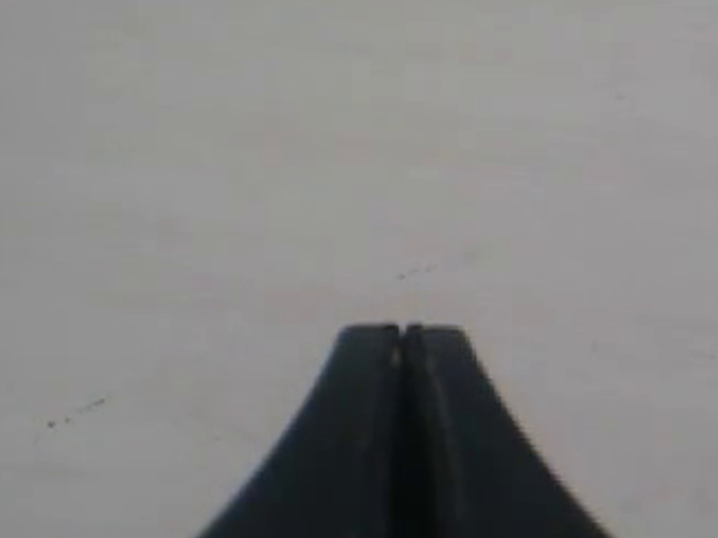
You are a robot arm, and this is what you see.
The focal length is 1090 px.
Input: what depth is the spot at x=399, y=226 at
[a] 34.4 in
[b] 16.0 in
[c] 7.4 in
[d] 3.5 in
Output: b
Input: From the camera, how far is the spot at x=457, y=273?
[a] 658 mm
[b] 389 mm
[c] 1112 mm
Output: b
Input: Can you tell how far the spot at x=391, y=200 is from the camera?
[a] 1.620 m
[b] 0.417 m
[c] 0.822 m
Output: b
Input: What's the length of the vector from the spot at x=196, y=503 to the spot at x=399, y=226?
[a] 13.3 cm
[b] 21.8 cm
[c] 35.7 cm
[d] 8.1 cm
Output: a
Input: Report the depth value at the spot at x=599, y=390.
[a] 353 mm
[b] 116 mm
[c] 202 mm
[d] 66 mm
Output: a
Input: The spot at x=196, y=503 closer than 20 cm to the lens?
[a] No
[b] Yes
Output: a
